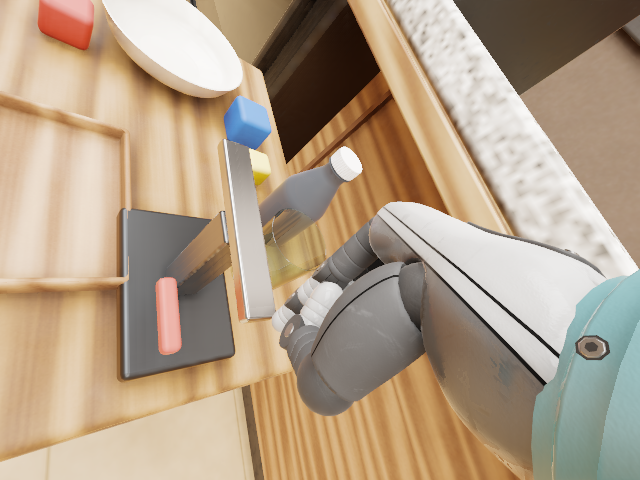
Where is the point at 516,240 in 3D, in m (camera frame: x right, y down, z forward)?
(0.052, 0.000, 0.076)

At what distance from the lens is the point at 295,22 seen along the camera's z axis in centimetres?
78.0

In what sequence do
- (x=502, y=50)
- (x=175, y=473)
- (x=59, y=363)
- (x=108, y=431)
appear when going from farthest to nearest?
(x=502, y=50), (x=175, y=473), (x=108, y=431), (x=59, y=363)

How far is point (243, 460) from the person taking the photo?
0.992m

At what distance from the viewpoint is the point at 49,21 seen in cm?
31.1

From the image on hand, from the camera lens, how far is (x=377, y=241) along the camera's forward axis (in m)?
0.116

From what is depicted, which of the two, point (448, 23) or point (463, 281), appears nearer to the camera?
point (463, 281)

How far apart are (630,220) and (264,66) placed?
4.169 m

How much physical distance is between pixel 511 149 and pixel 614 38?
15.892 ft

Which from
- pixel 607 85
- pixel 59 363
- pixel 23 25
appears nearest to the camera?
pixel 59 363

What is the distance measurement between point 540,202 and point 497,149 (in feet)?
0.279

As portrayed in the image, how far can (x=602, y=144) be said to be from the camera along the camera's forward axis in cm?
330.4

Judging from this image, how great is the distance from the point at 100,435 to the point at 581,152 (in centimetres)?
481.7

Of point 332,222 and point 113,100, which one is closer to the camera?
point 113,100

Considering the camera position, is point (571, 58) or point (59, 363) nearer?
point (59, 363)

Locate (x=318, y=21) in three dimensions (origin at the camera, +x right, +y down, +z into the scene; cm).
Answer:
(-0.4, -55.6, 73.3)

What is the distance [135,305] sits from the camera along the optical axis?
0.250 metres

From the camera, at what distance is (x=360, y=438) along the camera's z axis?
704 millimetres

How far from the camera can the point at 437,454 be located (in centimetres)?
57.6

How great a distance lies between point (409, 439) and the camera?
0.619 meters

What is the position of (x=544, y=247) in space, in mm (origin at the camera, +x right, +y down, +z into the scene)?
(55, 2, 70)

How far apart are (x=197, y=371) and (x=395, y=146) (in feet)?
2.073

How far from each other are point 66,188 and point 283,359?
28.4 centimetres
